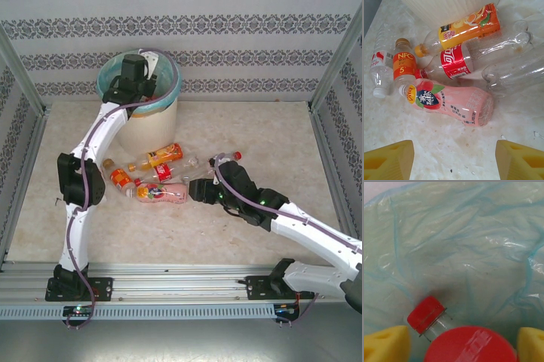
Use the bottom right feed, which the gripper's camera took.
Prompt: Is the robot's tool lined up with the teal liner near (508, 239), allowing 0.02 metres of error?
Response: no

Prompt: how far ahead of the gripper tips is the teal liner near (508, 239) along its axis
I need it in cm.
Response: 5.7 centimetres ahead.

